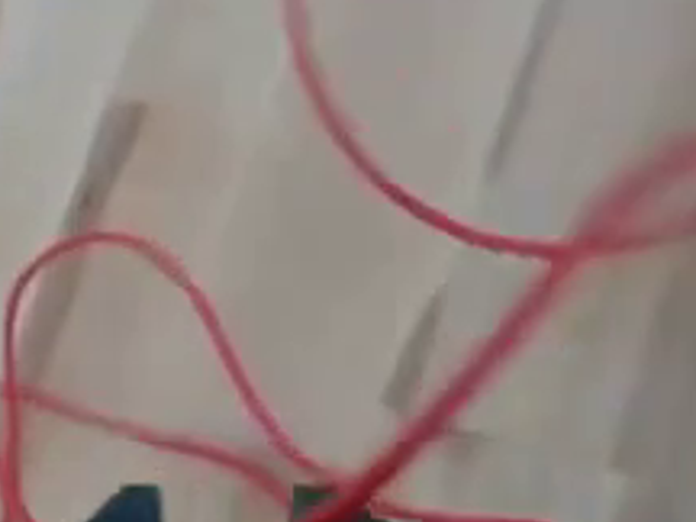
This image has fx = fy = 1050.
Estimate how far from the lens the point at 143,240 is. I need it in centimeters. Roughly 22.9 cm from the viewpoint.
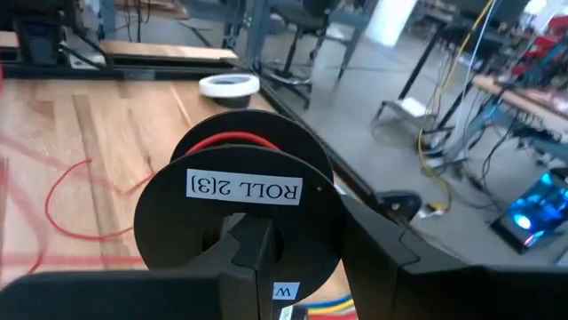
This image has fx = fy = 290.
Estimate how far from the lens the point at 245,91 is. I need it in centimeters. Roughly 53.7 cm from the viewpoint.
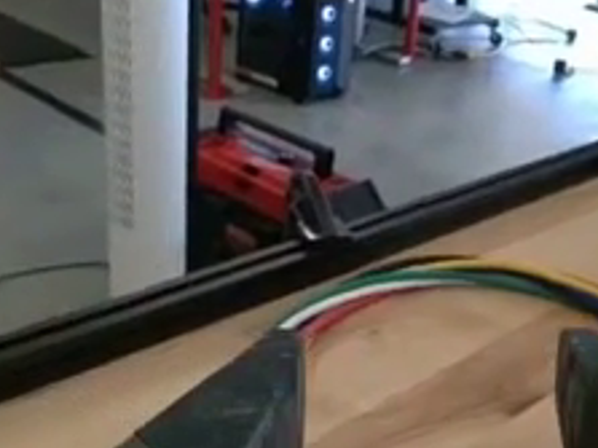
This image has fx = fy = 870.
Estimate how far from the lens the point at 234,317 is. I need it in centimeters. Roughly 43.9 cm from the viewpoint.
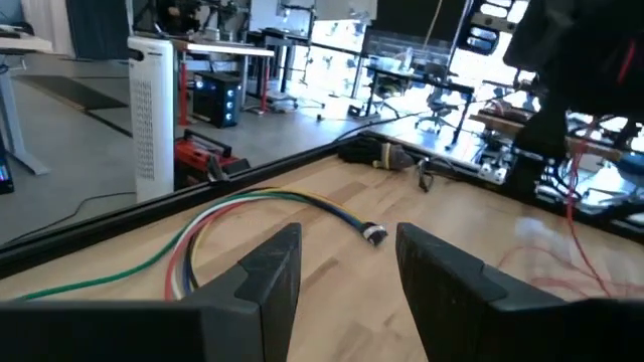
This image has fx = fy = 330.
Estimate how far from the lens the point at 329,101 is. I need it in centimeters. Roughly 521.3 cm from the viewpoint.
